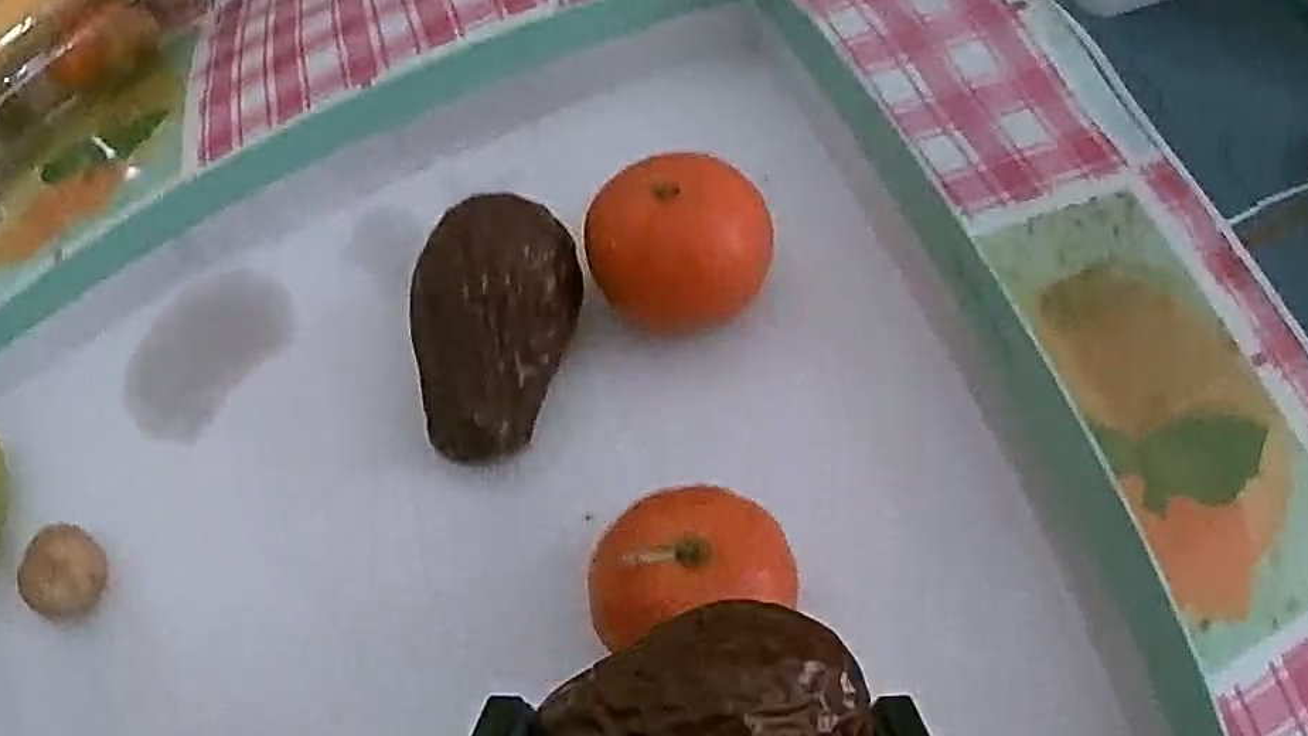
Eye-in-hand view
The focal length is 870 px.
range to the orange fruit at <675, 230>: 16.3 cm
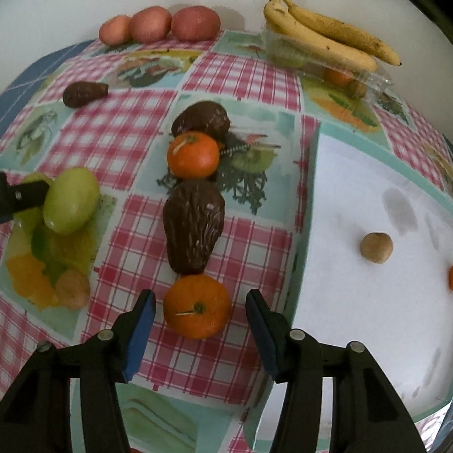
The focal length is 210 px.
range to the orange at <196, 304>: 10.4 cm
